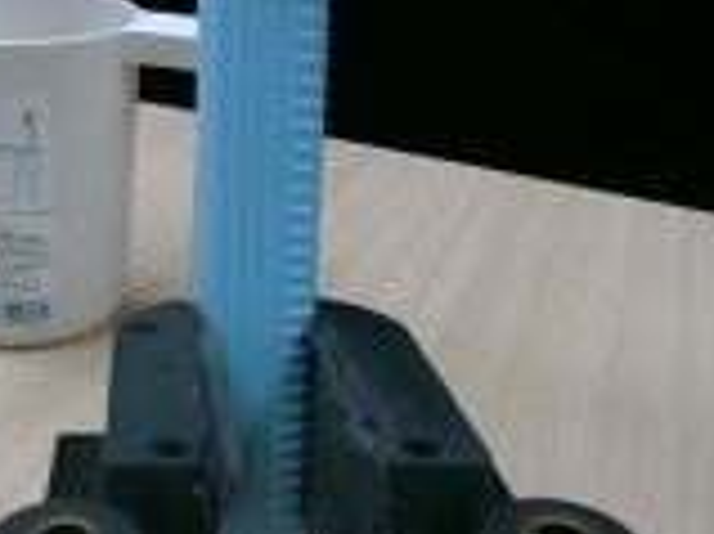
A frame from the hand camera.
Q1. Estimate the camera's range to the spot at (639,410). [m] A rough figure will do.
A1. 0.32 m

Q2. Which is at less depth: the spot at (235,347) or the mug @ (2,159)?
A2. the spot at (235,347)

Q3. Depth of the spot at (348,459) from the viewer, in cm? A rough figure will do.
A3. 8 cm

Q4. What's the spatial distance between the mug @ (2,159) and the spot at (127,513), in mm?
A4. 215 mm

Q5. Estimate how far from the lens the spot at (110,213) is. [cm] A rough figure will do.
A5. 29 cm

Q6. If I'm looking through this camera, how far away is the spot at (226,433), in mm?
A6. 84 mm

